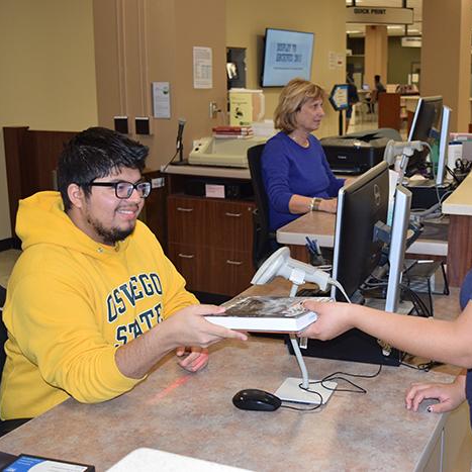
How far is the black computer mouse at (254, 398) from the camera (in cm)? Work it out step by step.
Edge pixels: (232, 399), (281, 401)
Physical size ≈ 11.6 cm
Size in pixels = √((281 - 232)² + (401 - 399)²) = 49 px
Focal length ≈ 710 px
Distance = focal length · physical size / size in pixels = 710 · 11.6 / 49 = 168.1 cm
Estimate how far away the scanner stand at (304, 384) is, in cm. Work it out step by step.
Edge pixels: (296, 336), (280, 400)
Physical size ≈ 16.3 cm
Size in pixels = √((296 - 280)² + (400 - 336)²) = 66 px
Distance = focal length · physical size / size in pixels = 710 · 16.3 / 66 = 175.3 cm
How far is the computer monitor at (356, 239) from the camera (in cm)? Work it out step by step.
Edge pixels: (369, 169), (354, 299)
Physical size ≈ 35.3 cm
Size in pixels = √((369 - 354)² + (299 - 169)²) = 131 px
Distance = focal length · physical size / size in pixels = 710 · 35.3 / 131 = 191.3 cm
